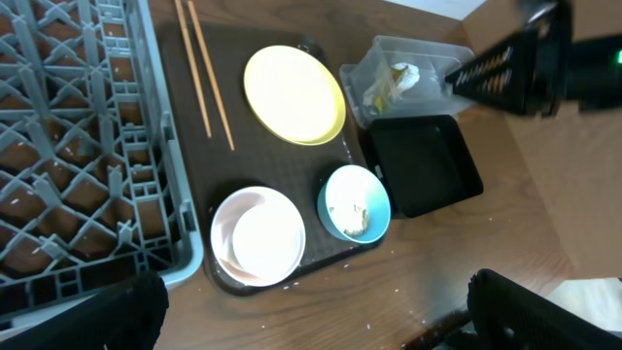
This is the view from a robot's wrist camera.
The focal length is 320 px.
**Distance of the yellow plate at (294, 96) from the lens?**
About 53.2 cm from the camera.

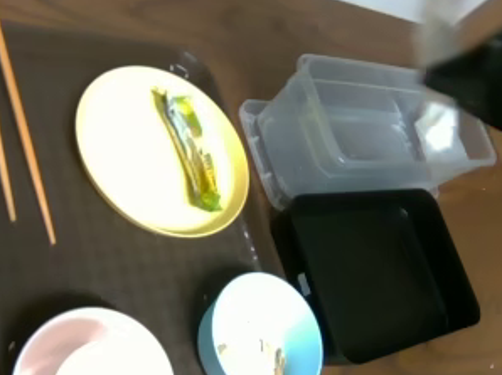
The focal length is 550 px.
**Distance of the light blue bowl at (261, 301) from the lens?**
About 51.8 cm from the camera.

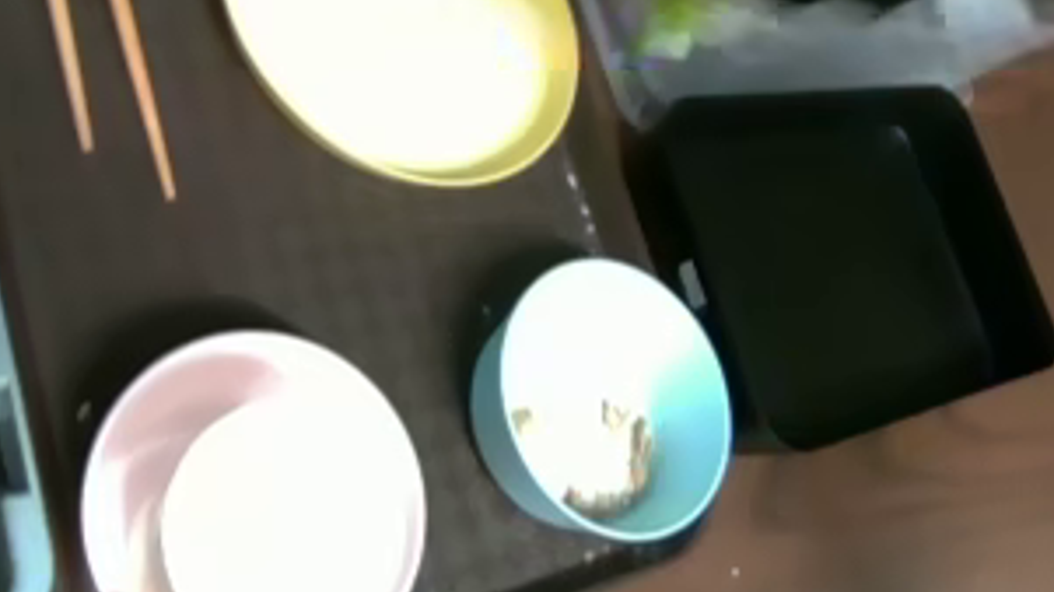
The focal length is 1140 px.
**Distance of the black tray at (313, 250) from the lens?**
About 47.4 cm from the camera.

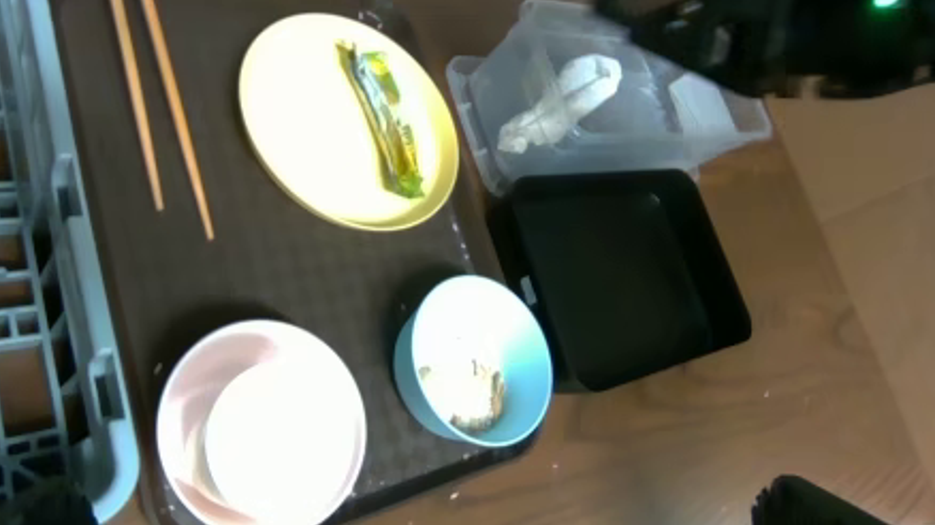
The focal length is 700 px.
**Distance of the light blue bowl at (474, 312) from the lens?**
About 51.8 cm from the camera.

